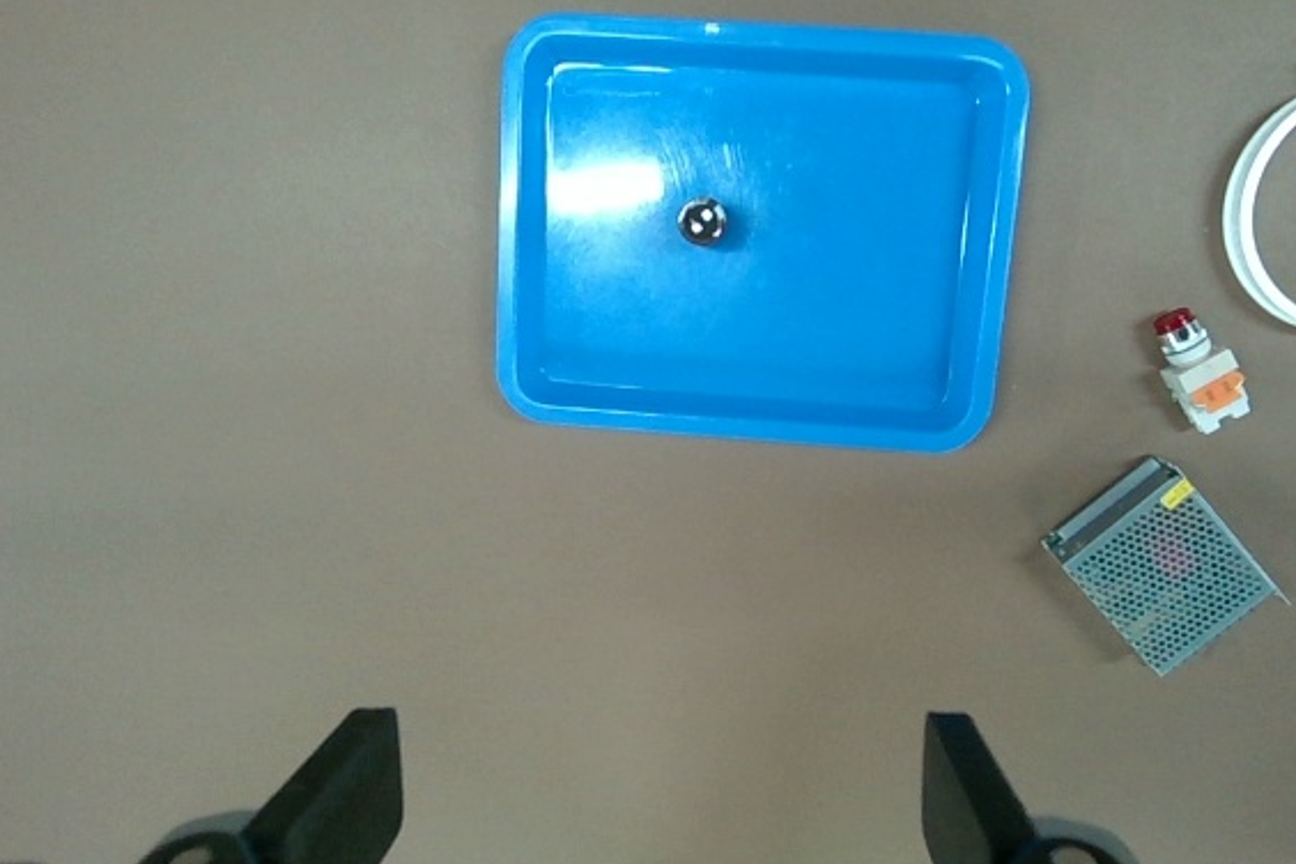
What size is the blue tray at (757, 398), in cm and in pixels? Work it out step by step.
Real size: about 33.3 cm
Edges: (500, 216), (1012, 248)
Apparent size = sqrt((1012 - 500)^2 + (248 - 216)^2) = 513 px
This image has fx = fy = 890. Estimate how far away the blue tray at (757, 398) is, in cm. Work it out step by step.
Depth = focal length * real size / apparent size = 890 * 33.3 / 513 = 57.8 cm
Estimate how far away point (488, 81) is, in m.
0.597
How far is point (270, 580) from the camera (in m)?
0.673
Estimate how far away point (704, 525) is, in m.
0.648
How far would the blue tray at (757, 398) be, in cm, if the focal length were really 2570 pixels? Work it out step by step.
Depth = focal length * real size / apparent size = 2570 * 33.3 / 513 = 166.8 cm
